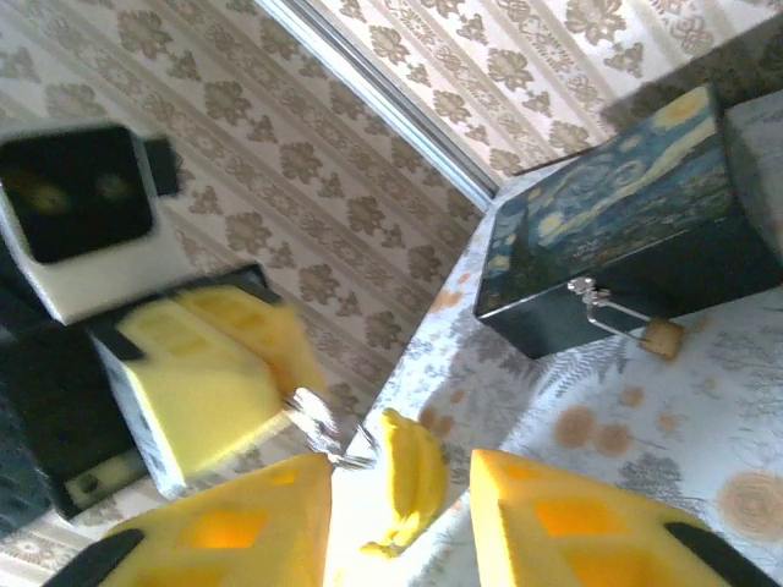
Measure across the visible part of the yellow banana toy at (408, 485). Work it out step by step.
Actual size ≈ 13.6 cm
Edges: (398, 554), (418, 423)
Size in pixels = sqrt((418 - 398)^2 + (554 - 423)^2) = 133 px
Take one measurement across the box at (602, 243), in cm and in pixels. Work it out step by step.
Actual size ≈ 23.7 cm
Edges: (477, 296), (732, 188)
Size in pixels = sqrt((732 - 477)^2 + (296 - 188)^2) = 277 px
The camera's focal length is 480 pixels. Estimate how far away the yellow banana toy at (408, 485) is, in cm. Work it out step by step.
Depth = focal length * actual size / size in pixels = 480 * 13.6 / 133 = 49.1 cm
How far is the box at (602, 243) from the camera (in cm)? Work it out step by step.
Depth = focal length * actual size / size in pixels = 480 * 23.7 / 277 = 41.1 cm
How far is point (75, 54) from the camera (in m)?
0.629
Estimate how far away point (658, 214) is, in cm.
36.3
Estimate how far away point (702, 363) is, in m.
0.359
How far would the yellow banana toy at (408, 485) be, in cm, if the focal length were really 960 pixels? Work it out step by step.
Depth = focal length * actual size / size in pixels = 960 * 13.6 / 133 = 98.2 cm
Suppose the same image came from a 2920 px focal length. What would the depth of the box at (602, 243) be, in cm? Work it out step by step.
Depth = focal length * actual size / size in pixels = 2920 * 23.7 / 277 = 249.8 cm
